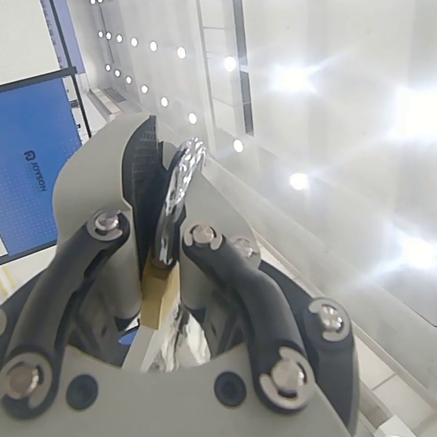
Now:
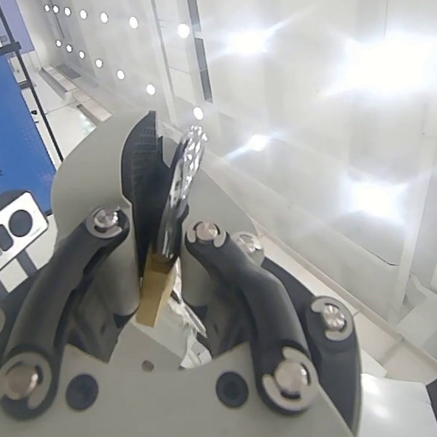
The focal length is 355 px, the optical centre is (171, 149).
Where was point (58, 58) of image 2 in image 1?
[106, 82]
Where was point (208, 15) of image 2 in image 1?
[255, 50]
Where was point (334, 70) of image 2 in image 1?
[383, 113]
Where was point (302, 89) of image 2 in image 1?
[348, 130]
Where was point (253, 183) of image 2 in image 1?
[290, 222]
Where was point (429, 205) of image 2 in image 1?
out of view
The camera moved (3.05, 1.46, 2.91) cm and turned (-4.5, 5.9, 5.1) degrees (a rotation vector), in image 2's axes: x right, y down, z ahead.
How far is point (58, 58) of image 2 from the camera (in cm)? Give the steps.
Match in image 1: (106, 82)
Lens distortion: small
With the camera's turn undone = (106, 82) rotated by (4.5, -5.9, -5.1) degrees = (59, 59)
Shift in x = 59 - 58 = 1 px, too small to triangulate
Depth by eye ≈ 1033.9 cm
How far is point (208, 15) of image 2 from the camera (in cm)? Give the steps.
Match in image 1: (255, 50)
Lens distortion: small
With the camera's turn undone = (255, 50) rotated by (4.5, -5.9, -5.1) degrees = (209, 16)
Shift in x = 209 - 208 = 1 px, too small to triangulate
Depth by eye ≈ 660.3 cm
